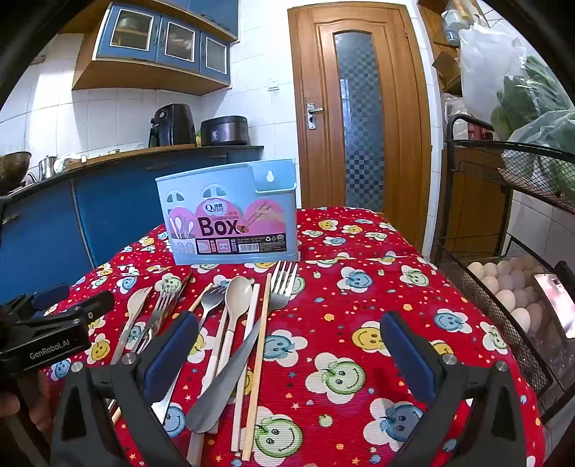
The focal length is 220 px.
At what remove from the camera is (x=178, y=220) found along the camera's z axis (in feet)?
0.886

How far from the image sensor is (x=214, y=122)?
1133 millimetres

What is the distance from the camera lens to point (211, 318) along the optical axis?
0.635 feet

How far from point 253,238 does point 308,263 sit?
7.4 cm

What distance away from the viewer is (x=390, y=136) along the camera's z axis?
3.701ft

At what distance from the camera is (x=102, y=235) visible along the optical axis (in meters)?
0.510

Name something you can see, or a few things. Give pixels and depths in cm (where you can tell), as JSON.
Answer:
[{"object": "metal fork", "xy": [230, 381], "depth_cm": 12.6}, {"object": "beige spoon", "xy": [235, 298], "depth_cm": 21.4}, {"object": "wooden door", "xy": [359, 119], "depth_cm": 114.7}, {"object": "black wire rack", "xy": [503, 287]}, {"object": "beige fork", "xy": [135, 305], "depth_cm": 19.8}, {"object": "light blue utensil box", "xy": [230, 216], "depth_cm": 25.7}]

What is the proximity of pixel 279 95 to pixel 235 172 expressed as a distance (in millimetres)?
1382

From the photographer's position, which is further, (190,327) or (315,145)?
(315,145)

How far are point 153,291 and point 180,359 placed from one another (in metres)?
0.200

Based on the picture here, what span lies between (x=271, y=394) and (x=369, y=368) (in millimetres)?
68

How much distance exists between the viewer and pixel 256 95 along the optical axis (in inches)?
50.23

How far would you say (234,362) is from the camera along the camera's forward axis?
14.1cm

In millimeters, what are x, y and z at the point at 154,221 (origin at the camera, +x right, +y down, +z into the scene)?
(-507, -106, 720)

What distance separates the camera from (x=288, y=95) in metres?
1.218

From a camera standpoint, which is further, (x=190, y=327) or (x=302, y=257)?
(x=302, y=257)

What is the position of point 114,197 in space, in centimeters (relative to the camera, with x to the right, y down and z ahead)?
(-56.3, -17.0, 53.4)

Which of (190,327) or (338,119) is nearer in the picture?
(190,327)
